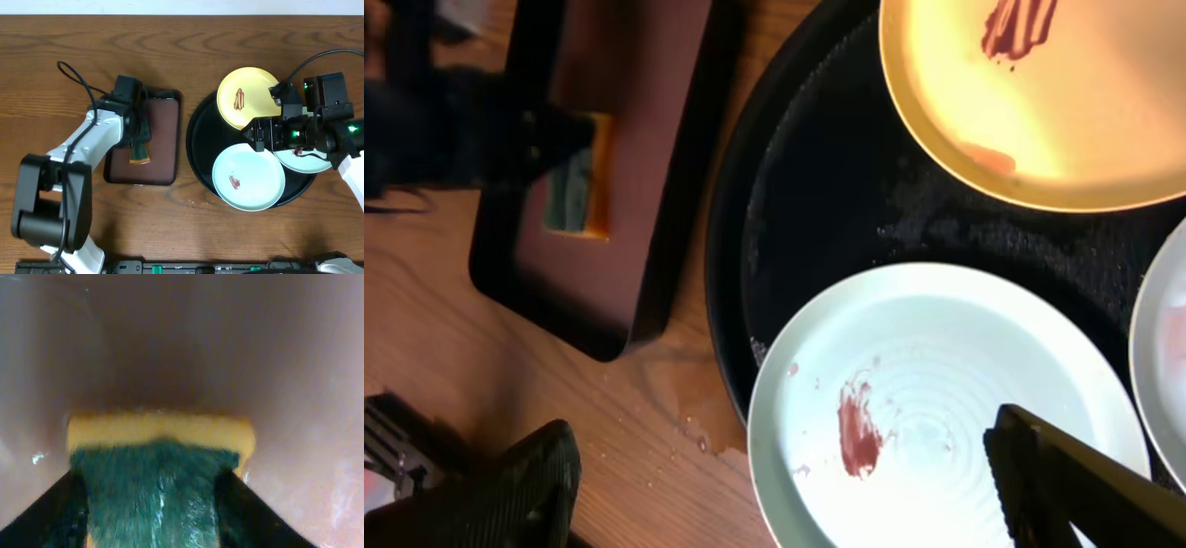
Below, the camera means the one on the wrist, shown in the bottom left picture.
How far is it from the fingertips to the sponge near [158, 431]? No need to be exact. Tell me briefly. Right now, the sponge near [158, 431] is 2cm from the gripper tips.
